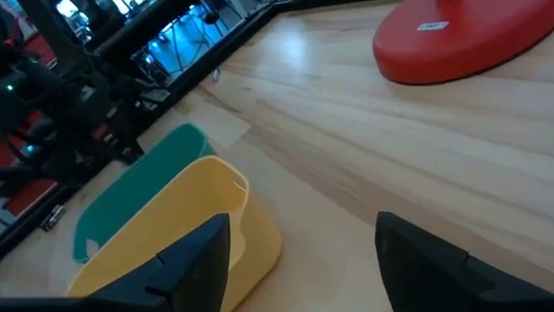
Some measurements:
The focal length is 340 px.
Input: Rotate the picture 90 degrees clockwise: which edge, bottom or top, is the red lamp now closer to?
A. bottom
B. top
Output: A
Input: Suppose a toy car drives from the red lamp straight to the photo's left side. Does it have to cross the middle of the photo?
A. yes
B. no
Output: A
